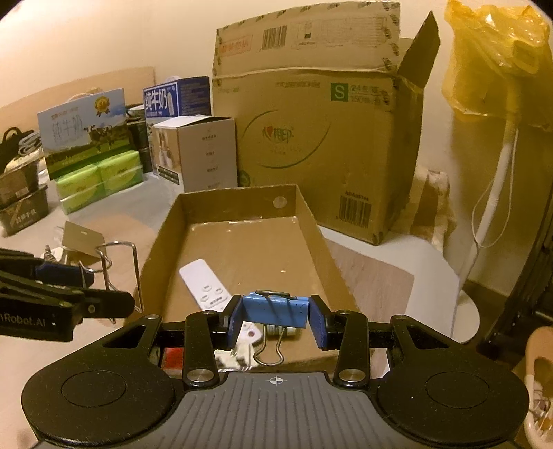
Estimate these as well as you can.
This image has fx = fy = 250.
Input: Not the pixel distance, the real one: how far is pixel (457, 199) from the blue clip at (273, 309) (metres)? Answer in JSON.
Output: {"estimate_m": 0.964}
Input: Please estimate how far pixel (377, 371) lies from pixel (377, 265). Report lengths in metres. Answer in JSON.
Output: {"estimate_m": 0.181}
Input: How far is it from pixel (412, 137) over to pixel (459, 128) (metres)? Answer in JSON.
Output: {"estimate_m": 0.490}
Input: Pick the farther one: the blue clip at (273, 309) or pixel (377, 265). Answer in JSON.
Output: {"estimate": "pixel (377, 265)"}
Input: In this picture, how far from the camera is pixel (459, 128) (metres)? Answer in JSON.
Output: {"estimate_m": 0.669}
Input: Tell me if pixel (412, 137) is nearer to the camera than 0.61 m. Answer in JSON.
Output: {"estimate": true}
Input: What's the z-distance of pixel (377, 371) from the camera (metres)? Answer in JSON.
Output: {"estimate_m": 0.217}
